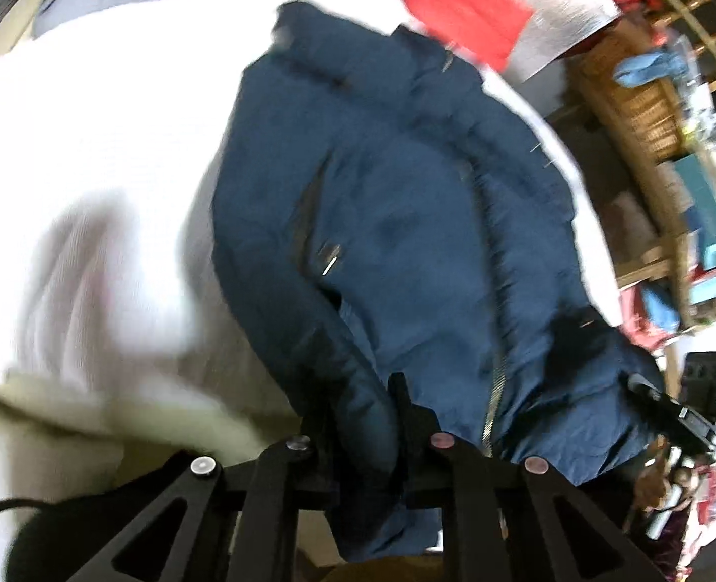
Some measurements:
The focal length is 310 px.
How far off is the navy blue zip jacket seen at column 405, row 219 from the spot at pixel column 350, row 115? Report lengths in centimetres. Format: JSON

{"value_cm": 10.4}

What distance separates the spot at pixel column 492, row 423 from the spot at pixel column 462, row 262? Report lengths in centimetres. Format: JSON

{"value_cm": 13.0}

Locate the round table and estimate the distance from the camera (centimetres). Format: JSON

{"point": null, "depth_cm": null}

